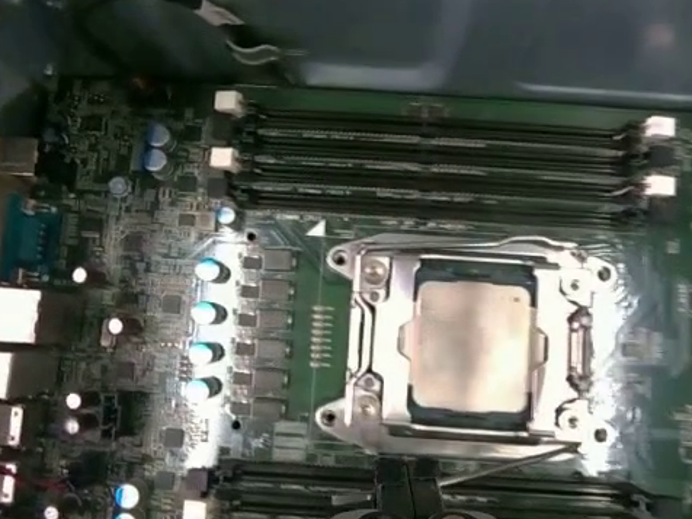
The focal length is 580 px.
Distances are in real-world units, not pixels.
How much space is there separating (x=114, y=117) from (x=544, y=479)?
20.0 cm

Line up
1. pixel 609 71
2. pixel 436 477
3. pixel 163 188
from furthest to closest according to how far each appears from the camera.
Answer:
pixel 163 188, pixel 609 71, pixel 436 477

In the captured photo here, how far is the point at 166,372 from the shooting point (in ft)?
0.67

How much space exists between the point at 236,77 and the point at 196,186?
0.138ft

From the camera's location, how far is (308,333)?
0.665 feet

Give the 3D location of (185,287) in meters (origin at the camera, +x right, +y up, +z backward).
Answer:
(-0.057, -0.010, -0.206)

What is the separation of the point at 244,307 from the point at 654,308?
0.475 ft

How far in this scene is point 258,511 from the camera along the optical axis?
193 mm

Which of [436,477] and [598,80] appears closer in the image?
[436,477]

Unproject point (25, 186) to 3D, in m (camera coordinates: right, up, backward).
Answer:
(-0.113, 0.026, -0.206)

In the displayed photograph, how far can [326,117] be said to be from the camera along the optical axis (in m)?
0.21

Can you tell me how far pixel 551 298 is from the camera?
19.5 centimetres

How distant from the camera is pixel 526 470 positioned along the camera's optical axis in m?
0.19

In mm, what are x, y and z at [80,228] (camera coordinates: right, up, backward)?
(-95, 11, -210)

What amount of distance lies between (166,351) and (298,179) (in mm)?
76

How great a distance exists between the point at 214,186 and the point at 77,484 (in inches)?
4.14

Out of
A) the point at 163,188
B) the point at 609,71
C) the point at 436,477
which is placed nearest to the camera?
the point at 436,477

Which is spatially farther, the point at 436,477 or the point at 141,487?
the point at 141,487

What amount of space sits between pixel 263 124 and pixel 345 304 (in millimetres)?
70

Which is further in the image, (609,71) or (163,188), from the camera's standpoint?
(163,188)

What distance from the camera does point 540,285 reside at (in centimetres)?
19.5

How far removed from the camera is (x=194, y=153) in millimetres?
211

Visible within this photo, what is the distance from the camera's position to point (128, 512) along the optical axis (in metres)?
0.19
